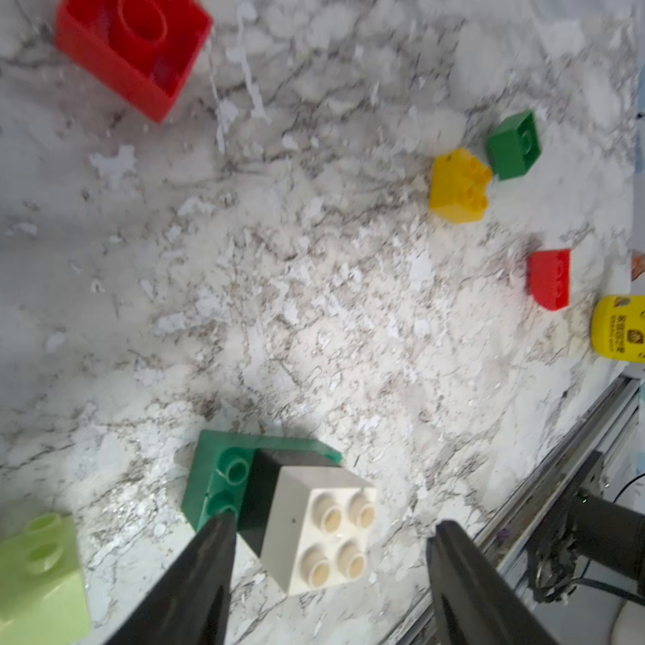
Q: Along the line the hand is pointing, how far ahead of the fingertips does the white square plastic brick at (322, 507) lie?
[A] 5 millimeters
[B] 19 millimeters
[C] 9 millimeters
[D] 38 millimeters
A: B
